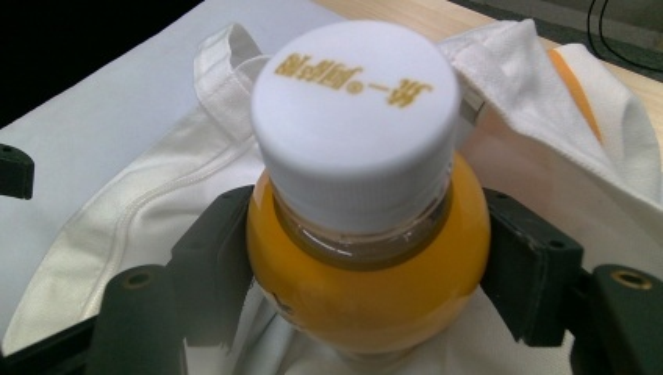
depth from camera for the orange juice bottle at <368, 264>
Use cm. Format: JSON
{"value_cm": 6.4}
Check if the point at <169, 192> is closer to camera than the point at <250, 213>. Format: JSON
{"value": false}
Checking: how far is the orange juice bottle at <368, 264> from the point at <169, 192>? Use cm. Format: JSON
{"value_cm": 13.5}
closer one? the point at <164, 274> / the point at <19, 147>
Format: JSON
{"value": "point at <164, 274>"}
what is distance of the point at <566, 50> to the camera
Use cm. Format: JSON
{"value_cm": 15.8}
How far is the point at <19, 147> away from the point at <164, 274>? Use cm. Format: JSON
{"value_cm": 32.3}
